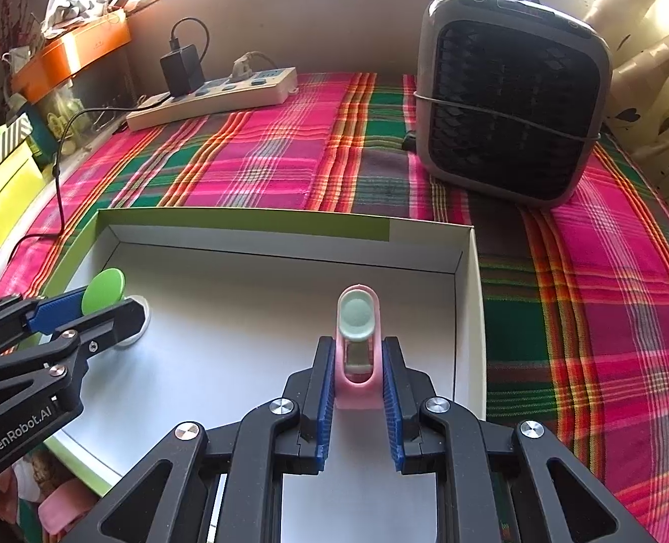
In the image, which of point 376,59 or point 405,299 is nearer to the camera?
point 405,299

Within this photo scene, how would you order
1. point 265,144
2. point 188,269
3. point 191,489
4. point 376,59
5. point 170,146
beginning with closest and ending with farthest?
point 191,489 < point 188,269 < point 265,144 < point 170,146 < point 376,59

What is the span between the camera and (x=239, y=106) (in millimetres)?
319

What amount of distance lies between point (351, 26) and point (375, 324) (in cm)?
44.1

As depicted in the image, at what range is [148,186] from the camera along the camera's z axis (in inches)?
9.54

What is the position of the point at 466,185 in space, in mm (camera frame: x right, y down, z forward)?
(86, -56, 184)

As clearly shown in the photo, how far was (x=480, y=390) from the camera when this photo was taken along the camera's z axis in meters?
0.09

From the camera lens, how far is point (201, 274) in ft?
0.56

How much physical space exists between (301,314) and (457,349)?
0.244 feet

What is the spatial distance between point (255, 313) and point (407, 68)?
41.5 cm

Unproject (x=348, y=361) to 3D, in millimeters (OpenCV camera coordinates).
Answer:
(5, 33, 109)

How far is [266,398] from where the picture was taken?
12.5 centimetres

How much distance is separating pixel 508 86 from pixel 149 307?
0.777ft

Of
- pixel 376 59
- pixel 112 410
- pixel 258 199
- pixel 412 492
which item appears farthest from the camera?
pixel 376 59

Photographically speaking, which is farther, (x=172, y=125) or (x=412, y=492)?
(x=172, y=125)

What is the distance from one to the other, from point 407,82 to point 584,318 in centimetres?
34.1

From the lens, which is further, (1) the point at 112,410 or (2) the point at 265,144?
(2) the point at 265,144

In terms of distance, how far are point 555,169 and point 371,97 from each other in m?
0.23

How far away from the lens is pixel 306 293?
155mm

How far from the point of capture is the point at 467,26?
0.11 metres

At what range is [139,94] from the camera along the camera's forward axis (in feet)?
1.52

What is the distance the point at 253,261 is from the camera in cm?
17.0

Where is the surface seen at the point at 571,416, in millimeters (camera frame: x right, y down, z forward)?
(108, 68, 100)
